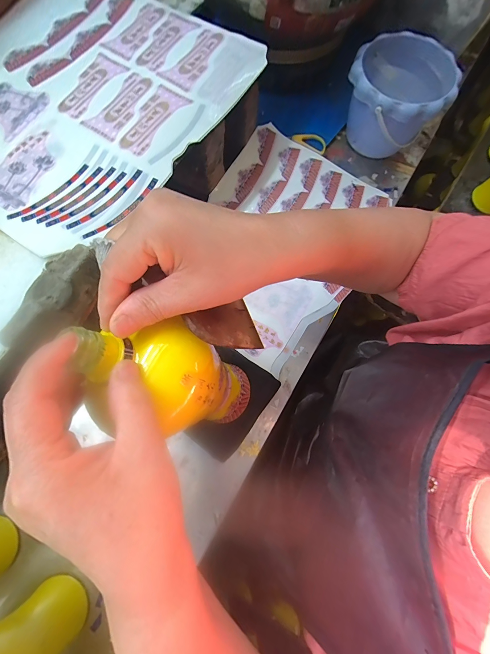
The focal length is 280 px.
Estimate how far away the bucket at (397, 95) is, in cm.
46.1
